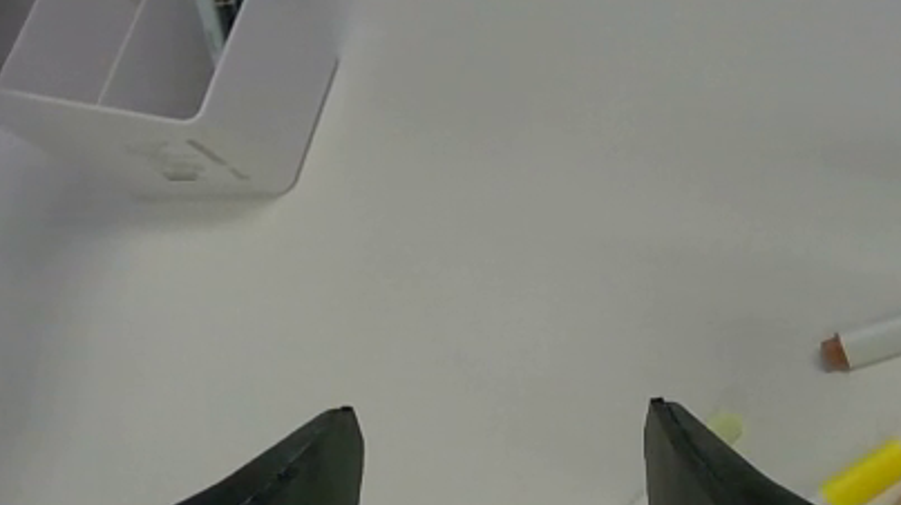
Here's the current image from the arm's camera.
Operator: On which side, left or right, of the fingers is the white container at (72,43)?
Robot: left
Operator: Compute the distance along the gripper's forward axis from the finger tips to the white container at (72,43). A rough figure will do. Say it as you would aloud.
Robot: thirty-two centimetres
